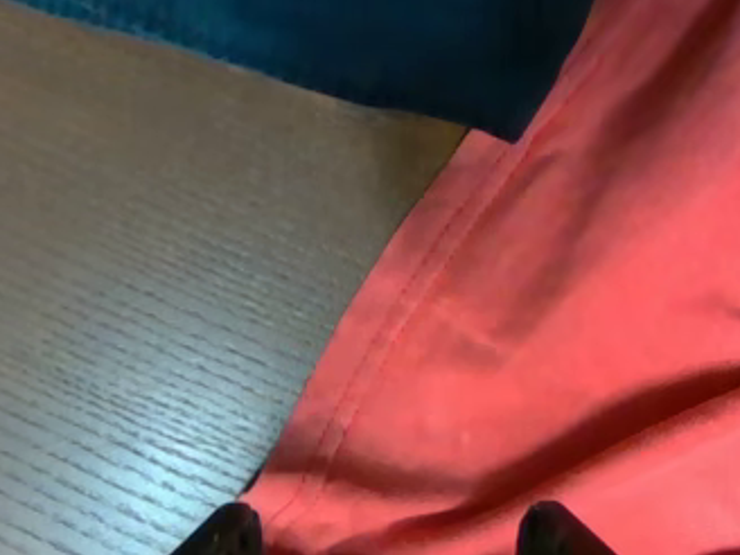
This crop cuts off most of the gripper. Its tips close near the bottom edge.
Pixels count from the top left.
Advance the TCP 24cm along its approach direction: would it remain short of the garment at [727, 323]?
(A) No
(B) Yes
A
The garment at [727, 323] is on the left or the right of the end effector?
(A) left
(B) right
B
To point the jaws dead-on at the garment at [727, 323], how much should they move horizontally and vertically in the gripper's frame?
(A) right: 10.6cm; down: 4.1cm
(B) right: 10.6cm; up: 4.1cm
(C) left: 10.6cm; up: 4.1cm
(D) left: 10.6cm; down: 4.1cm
A
